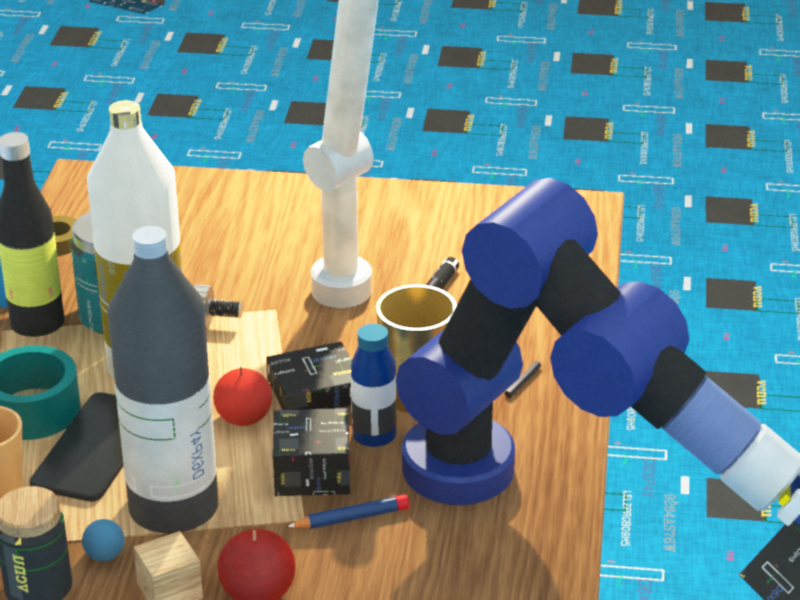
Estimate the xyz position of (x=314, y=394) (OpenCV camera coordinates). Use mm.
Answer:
(-88, 97, 2055)

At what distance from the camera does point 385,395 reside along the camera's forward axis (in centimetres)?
199.2

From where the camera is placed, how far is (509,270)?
5.752 feet

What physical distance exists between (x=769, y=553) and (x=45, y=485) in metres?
0.707

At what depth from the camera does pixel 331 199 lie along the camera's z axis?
2.163 meters

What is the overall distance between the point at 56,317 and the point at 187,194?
0.312 meters

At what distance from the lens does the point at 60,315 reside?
2.194 m

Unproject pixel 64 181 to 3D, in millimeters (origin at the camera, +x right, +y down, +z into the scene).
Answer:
(-414, -146, 2462)

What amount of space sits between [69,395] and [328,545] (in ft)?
1.087

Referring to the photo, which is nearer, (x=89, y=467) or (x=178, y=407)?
(x=178, y=407)

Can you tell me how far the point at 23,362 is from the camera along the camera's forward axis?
2.085 meters

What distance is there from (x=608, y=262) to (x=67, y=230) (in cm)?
63.6

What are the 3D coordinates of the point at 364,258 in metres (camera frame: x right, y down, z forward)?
(-0.041, -0.048, 2.315)

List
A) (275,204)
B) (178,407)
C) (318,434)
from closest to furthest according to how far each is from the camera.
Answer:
(178,407), (318,434), (275,204)

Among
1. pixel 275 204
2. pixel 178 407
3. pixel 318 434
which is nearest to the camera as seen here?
pixel 178 407

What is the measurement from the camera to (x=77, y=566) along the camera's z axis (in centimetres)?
187.8

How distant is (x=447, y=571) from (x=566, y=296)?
0.309 m

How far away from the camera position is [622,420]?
3.263 meters

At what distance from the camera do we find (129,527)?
1921 mm

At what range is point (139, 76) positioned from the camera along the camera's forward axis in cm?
426.2

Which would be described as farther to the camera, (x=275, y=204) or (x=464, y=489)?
(x=275, y=204)

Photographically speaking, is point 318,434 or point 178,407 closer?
point 178,407

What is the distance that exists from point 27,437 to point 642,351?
683 mm
